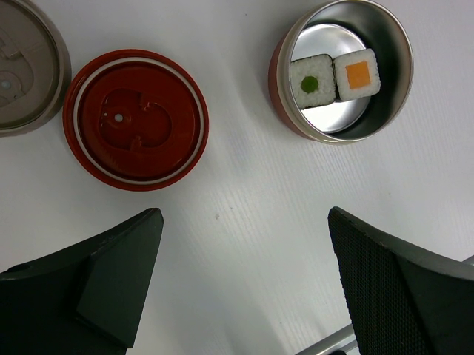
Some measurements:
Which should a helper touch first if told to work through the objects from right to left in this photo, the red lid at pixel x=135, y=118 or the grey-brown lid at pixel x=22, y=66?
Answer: the red lid
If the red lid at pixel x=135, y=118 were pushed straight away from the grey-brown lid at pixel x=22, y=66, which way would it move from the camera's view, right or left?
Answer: right
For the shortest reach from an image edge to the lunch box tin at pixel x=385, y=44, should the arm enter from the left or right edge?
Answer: right
